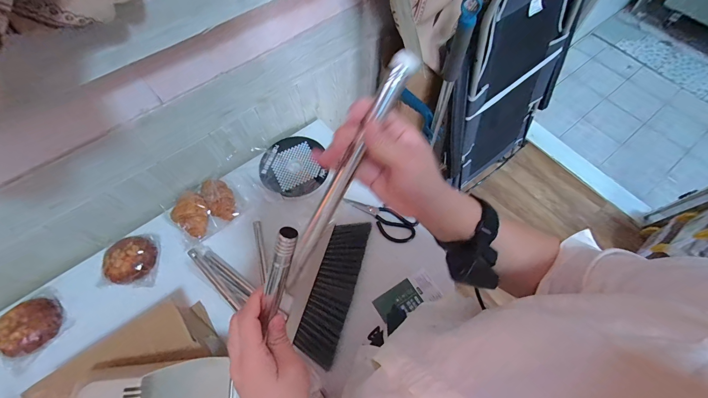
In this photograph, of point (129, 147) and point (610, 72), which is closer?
point (129, 147)

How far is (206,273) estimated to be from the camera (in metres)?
0.633

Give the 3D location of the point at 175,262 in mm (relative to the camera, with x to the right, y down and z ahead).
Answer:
(-405, 144, 671)

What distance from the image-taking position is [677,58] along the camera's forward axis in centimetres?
192.1

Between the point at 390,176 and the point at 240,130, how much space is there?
543 millimetres

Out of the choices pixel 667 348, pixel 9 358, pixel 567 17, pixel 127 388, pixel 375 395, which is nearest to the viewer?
pixel 667 348

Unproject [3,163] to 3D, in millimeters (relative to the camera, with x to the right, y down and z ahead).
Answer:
(-537, -55, 456)

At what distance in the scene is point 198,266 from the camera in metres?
0.638

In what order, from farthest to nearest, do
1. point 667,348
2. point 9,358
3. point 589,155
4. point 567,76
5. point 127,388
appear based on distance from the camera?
point 567,76, point 589,155, point 9,358, point 127,388, point 667,348

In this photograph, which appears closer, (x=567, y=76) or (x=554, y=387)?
(x=554, y=387)

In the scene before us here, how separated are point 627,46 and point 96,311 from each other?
2.925m

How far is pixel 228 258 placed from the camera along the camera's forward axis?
67.0 cm

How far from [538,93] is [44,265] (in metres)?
1.517

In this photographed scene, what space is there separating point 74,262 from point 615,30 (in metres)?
3.034

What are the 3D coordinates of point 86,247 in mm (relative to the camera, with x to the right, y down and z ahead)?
(-601, 110, 666)

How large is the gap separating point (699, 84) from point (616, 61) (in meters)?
0.459

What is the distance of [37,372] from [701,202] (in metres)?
2.094

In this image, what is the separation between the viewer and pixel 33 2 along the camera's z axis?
1.049 feet

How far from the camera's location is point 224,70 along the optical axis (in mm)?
572

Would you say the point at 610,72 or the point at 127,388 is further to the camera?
the point at 610,72

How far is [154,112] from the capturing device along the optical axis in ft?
1.801

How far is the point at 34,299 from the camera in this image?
59.9 centimetres

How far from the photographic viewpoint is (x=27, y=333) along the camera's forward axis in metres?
0.572
